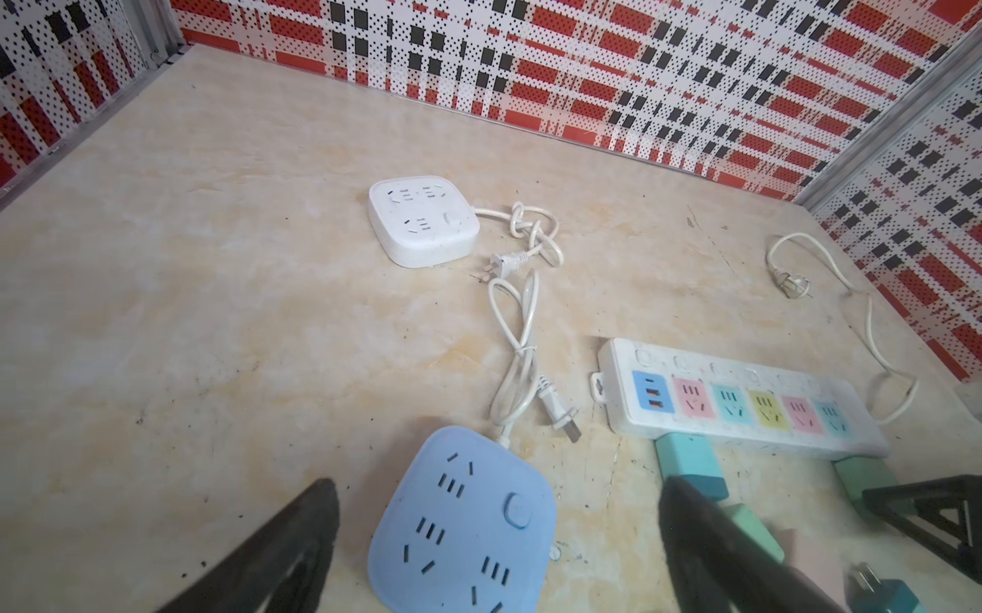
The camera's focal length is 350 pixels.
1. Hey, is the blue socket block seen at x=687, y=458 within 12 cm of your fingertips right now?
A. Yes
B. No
B
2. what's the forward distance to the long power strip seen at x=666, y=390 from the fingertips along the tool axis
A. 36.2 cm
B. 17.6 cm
B
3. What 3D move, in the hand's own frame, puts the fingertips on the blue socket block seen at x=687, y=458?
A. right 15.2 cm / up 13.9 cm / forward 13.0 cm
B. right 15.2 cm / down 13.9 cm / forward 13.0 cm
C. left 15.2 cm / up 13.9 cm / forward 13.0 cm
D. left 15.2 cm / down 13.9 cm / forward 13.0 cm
B
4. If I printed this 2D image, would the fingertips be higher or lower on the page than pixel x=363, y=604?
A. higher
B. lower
A
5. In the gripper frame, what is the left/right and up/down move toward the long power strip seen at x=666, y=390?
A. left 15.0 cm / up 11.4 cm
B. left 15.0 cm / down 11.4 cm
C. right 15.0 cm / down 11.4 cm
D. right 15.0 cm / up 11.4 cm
C
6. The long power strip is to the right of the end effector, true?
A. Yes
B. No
A
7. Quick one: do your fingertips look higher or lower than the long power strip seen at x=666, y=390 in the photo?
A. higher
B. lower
B
